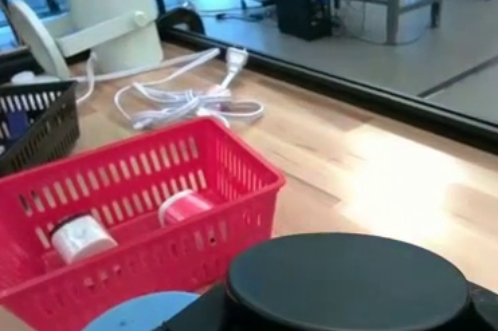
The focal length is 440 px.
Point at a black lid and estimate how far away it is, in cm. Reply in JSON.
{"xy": [348, 300], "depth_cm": 8.1}
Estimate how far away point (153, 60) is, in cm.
57.9
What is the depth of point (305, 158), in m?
0.370
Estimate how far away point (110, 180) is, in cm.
29.1
